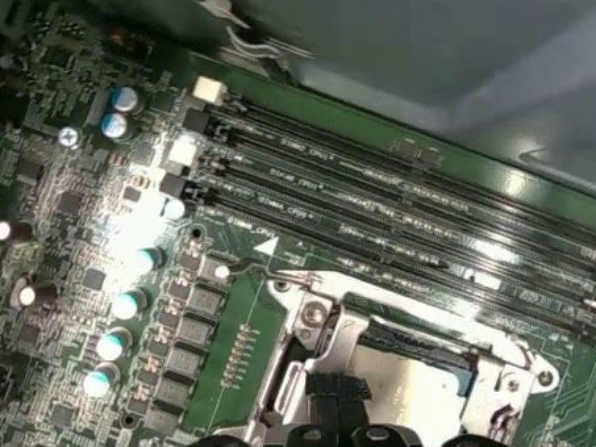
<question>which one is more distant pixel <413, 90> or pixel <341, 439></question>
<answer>pixel <413, 90></answer>
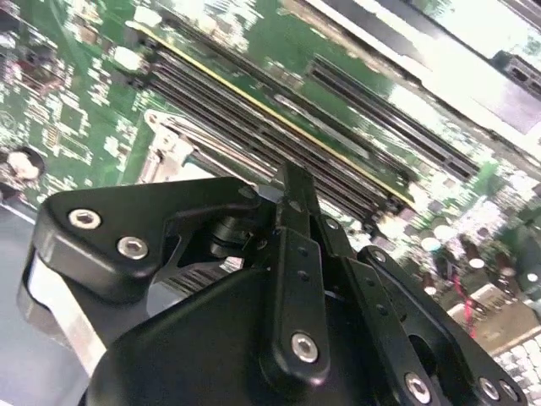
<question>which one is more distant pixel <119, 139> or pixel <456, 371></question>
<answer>pixel <119, 139></answer>
